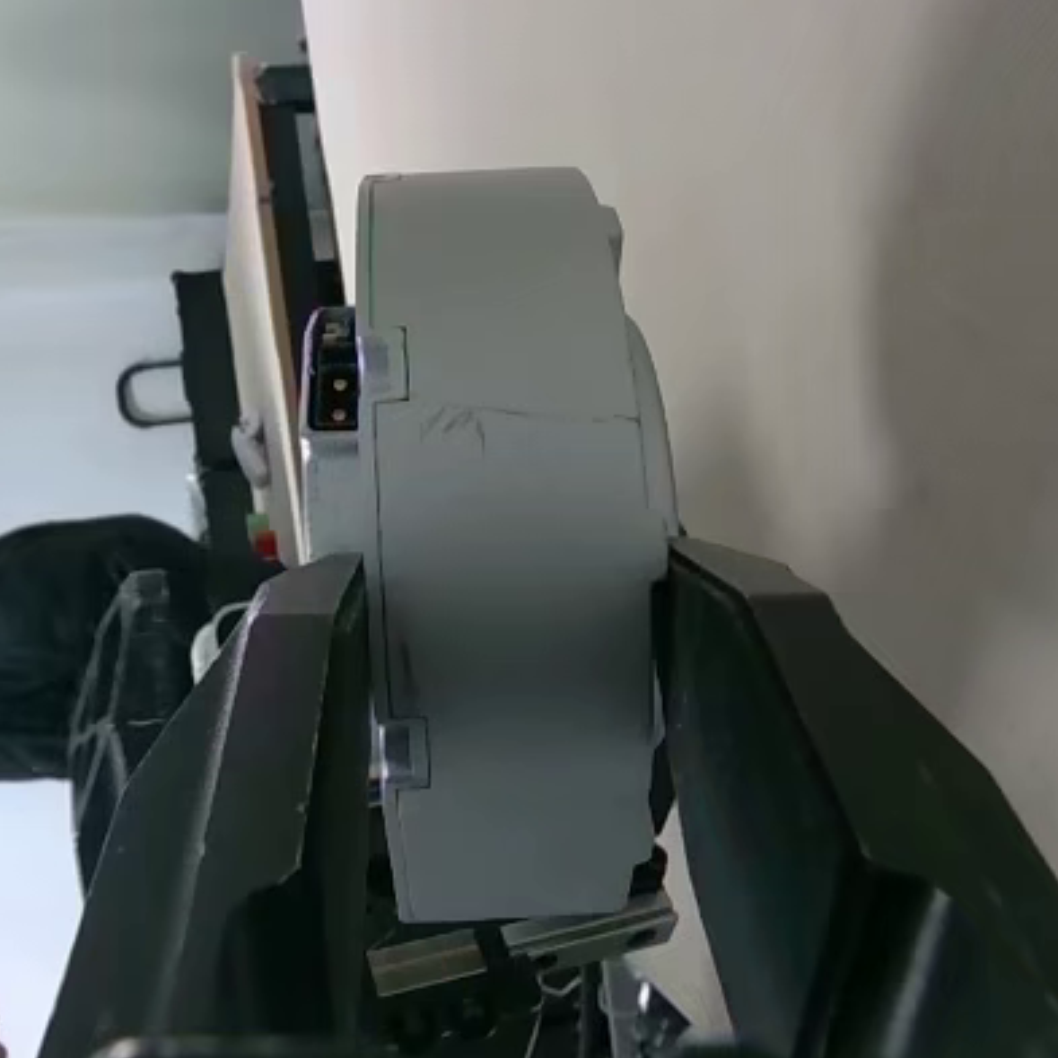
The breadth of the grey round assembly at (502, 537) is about 3.3 centimetres.
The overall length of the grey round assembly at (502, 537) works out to 7.7 centimetres.
